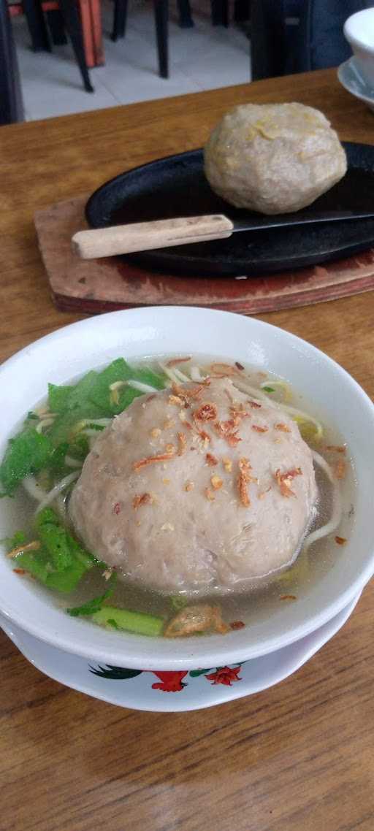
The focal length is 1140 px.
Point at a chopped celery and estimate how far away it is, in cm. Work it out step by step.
Pixel: (128, 621)
Endpoints: (91, 615), (162, 626)
Size in pixels = sqrt((162 - 91)^2 + (626 - 615)^2) = 72 px
Physical size ≈ 3.1 cm
Distance = focal length * physical size / size in pixels = 1140 * 3.1 / 72 = 49.1 cm
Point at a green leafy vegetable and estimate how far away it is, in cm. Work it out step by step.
Pixel: (53, 554)
Endpoints: (23, 531), (79, 580)
Size in pixels = sqrt((79 - 23)^2 + (580 - 531)^2) = 74 px
Physical size ≈ 3.4 cm
Distance = focal length * physical size / size in pixels = 1140 * 3.4 / 74 = 52.4 cm
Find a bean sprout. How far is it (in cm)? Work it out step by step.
Pixel: (335, 505)
Endpoints: (321, 538), (325, 459)
Size in pixels = sqrt((325 - 321)^2 + (538 - 459)^2) = 79 px
Physical size ≈ 3.7 cm
Distance = focal length * physical size / size in pixels = 1140 * 3.7 / 79 = 53.4 cm
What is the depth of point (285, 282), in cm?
72.1
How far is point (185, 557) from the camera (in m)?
0.482
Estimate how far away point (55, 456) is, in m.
0.577
